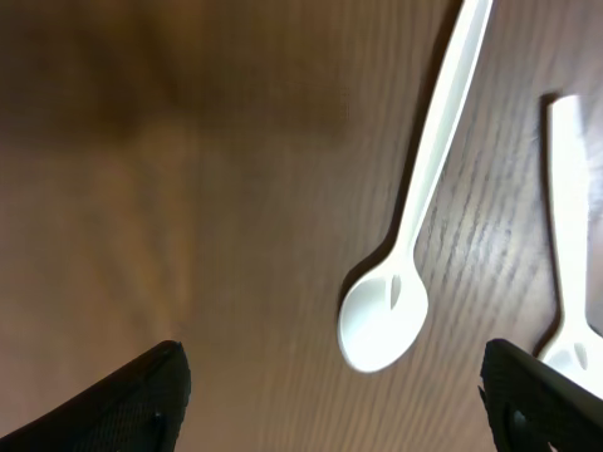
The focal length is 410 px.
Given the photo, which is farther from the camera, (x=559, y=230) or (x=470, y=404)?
(x=470, y=404)

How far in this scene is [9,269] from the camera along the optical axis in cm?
19.0

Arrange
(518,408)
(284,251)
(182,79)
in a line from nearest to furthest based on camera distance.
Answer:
(518,408) → (182,79) → (284,251)

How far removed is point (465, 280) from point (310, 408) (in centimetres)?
10.5

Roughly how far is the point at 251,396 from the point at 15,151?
153 mm

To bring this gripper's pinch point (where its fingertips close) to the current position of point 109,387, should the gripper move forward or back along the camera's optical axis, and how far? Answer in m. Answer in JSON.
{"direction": "back", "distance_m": 0.023}

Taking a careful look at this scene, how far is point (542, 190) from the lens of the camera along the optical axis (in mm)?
155

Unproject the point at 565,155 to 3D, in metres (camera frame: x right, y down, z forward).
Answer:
(0.101, -0.027, 0.148)

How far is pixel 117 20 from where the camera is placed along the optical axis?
0.470 feet

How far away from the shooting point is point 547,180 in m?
0.15

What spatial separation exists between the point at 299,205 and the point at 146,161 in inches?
2.45

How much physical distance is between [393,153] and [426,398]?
0.13 meters

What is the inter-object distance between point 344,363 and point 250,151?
112 millimetres

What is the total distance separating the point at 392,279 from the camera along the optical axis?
17.4 centimetres

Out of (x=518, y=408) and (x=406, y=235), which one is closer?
(x=518, y=408)

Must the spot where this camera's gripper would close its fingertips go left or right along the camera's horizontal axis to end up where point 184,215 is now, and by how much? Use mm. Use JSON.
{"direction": "left", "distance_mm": 54}

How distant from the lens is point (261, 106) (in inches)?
5.94

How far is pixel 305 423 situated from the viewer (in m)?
0.22

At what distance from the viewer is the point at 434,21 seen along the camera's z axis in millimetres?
134

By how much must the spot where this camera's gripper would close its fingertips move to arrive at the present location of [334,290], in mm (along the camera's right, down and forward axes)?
(9, -6, 87)

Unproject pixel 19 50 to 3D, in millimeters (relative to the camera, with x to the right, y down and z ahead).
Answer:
(-100, -62, 150)

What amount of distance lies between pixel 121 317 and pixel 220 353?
0.05 metres

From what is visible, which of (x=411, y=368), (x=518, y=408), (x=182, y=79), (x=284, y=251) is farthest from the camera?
(x=411, y=368)

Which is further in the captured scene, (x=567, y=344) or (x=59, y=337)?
(x=59, y=337)

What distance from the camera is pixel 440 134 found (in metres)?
0.15

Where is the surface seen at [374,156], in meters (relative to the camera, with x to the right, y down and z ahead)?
(0.028, -0.027, 0.155)

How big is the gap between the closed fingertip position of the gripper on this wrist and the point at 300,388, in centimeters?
12.3
